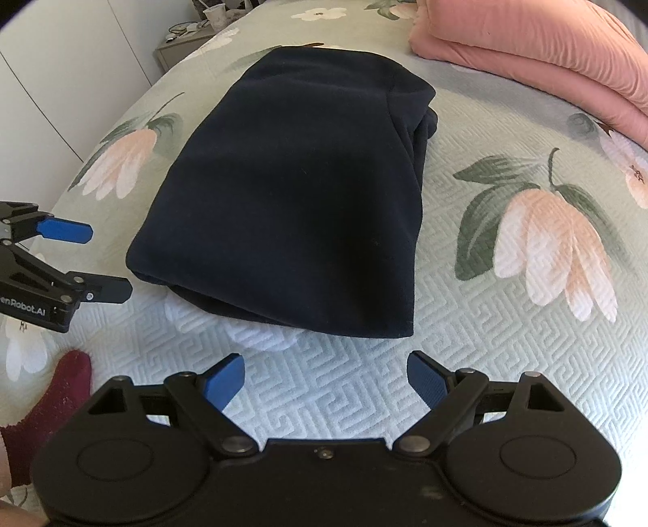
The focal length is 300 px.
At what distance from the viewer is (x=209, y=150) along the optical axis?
216 millimetres

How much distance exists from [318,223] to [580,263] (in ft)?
0.812

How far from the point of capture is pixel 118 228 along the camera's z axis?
12.37 inches

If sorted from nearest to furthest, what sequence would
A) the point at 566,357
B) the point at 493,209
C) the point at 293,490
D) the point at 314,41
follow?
the point at 293,490 → the point at 566,357 → the point at 493,209 → the point at 314,41

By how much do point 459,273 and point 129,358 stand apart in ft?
1.012

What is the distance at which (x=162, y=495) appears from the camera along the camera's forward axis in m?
0.036

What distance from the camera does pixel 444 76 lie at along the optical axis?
36.4 centimetres

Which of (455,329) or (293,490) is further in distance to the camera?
(455,329)

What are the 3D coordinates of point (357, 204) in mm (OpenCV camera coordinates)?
(18, -49, 191)

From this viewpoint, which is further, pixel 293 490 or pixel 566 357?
pixel 566 357

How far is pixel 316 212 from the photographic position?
0.194 meters

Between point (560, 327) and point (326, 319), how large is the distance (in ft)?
0.647

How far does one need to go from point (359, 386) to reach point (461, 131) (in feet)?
0.998

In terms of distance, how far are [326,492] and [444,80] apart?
499mm

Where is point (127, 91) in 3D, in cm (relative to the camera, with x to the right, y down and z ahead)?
(-76.6, -71.5, 76.5)

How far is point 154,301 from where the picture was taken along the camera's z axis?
0.834 ft

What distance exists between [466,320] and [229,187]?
204 millimetres

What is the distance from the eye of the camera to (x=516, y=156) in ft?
0.904

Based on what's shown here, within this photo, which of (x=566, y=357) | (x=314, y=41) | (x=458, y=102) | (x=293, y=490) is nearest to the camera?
(x=293, y=490)

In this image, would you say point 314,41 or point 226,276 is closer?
point 226,276

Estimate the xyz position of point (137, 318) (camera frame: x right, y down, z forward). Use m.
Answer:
(-0.189, 0.037, 0.249)

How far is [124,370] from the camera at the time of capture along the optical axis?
230 mm

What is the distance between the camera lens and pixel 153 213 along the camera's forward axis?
20.2 centimetres
